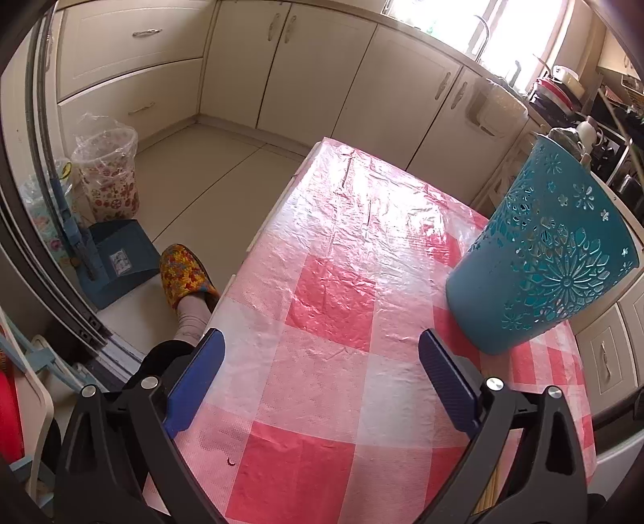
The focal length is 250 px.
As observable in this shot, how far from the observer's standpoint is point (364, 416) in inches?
4.50

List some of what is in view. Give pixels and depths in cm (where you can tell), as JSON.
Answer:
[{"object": "lined bin", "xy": [106, 169]}, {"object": "blue dustpan", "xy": [116, 258], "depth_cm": 51.7}, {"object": "red-checked tablecloth", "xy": [330, 314], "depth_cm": 14.9}]

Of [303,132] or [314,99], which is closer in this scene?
[314,99]

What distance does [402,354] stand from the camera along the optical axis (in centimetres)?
14.8

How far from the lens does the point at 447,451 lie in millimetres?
108

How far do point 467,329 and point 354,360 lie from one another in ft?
0.36

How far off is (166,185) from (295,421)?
3.094 ft

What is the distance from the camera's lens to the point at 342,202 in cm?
22.3

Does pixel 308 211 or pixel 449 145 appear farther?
pixel 449 145

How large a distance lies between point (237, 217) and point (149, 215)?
1.018 feet

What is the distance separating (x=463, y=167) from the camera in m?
0.92

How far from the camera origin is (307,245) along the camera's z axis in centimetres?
17.5

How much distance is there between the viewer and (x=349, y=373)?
0.13 metres

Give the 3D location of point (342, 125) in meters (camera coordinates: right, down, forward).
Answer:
(0.096, -0.591, 0.964)

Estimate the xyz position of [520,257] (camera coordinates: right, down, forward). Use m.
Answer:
(0.133, -0.003, 0.125)

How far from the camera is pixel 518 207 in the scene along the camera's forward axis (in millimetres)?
129

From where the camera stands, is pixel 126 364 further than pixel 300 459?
Yes

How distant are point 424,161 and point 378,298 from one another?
1019mm
